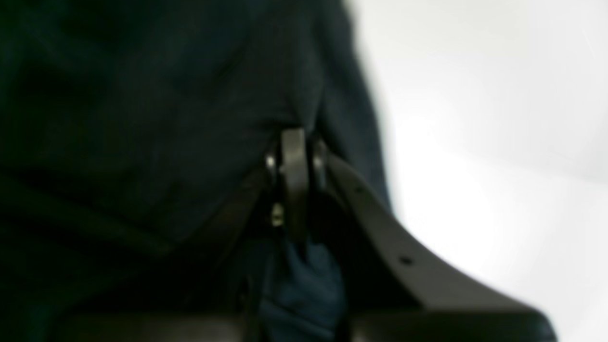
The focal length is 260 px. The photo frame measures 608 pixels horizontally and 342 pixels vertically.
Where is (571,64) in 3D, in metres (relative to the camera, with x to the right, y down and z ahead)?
(0.209, -0.083, 0.202)

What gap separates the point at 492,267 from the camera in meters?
0.19

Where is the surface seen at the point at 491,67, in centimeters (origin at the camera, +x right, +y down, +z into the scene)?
(13.7, -7.6, 19.1)

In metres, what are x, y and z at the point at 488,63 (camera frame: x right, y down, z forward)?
(0.134, -0.078, 0.190)

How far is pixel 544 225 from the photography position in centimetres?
20.1

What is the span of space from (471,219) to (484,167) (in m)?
0.04

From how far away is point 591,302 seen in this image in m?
0.21

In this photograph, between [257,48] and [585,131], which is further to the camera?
[585,131]

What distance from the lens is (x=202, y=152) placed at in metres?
0.15

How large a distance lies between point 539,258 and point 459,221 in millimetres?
77

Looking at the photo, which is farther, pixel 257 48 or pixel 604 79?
pixel 604 79

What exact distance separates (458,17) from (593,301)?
0.824 feet

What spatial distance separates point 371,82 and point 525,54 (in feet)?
0.41

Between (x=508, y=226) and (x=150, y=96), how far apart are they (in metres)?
0.26

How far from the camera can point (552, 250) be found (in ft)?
0.66

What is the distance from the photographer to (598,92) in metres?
0.21

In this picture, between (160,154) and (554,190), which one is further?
(554,190)

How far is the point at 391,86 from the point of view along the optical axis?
0.18 meters

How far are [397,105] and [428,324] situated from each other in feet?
0.54

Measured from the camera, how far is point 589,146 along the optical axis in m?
0.21

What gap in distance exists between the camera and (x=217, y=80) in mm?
151
